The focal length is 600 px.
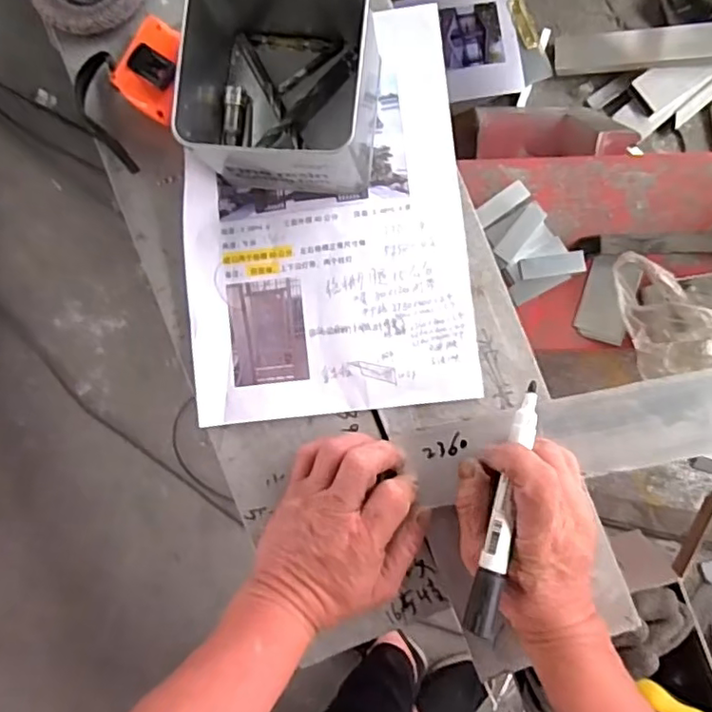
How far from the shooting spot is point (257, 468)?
457mm

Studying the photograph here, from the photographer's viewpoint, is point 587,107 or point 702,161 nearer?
point 702,161

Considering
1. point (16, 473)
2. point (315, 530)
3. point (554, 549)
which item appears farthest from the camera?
point (16, 473)

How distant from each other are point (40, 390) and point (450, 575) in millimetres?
999

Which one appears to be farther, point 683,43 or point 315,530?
point 683,43

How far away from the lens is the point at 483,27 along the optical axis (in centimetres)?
105.7

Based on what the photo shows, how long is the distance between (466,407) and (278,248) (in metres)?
0.18

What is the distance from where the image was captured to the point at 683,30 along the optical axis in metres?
1.03

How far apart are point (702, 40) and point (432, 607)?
1.11m

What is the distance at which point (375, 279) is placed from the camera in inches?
17.27

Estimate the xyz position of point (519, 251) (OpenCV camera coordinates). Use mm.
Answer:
(199, -128, 714)

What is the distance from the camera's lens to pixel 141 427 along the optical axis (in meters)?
1.15

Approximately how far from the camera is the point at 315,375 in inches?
17.69

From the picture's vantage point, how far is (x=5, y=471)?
3.929 feet

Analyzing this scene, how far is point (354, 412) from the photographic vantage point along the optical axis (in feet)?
1.47

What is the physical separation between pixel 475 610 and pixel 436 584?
82 millimetres

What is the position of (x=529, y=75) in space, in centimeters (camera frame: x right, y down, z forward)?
(32.3, -52.0, 106.5)

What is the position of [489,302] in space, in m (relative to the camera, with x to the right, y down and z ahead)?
(0.098, -0.040, 0.433)

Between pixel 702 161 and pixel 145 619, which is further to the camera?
pixel 145 619

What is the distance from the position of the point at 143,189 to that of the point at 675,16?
41.96 inches

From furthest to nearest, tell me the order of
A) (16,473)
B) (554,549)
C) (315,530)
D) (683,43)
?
(16,473) → (683,43) → (315,530) → (554,549)

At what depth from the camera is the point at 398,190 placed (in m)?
0.44

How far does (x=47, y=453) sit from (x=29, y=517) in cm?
12.7
